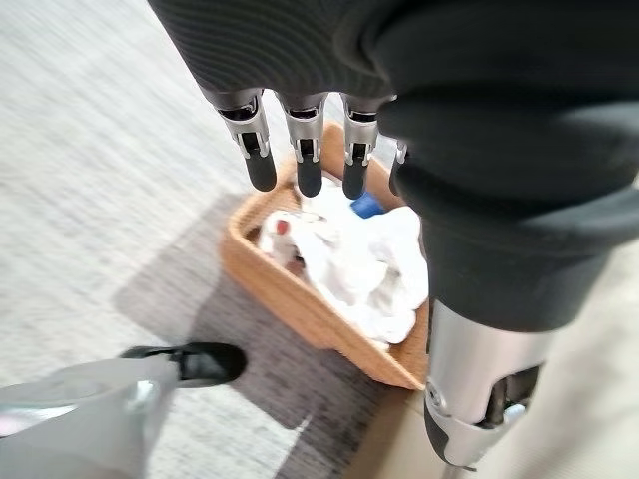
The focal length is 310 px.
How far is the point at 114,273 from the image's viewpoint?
1.689 feet

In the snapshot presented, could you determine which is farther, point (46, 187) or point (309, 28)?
point (46, 187)

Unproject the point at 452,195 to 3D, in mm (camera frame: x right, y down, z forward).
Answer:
(25, -12, 61)

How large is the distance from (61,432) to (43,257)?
39.1cm

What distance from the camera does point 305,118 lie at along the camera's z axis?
0.520 feet

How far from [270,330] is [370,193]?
1.008ft

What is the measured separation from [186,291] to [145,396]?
260 millimetres

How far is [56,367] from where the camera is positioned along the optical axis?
45.6cm

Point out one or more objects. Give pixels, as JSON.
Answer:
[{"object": "basket", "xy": [300, 309]}, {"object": "white clothes", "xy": [358, 259]}]

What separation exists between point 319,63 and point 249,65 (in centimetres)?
1.9

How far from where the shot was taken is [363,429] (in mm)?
590

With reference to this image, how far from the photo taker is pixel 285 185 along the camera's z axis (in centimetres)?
55.4

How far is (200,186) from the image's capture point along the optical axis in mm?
599

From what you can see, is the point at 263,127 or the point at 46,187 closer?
the point at 263,127

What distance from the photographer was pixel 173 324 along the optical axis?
0.524 meters

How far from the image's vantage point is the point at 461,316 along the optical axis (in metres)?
0.075

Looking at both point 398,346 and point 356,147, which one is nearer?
point 356,147

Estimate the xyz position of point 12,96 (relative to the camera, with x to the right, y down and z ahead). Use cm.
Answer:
(-54.7, -28.1, 53.6)
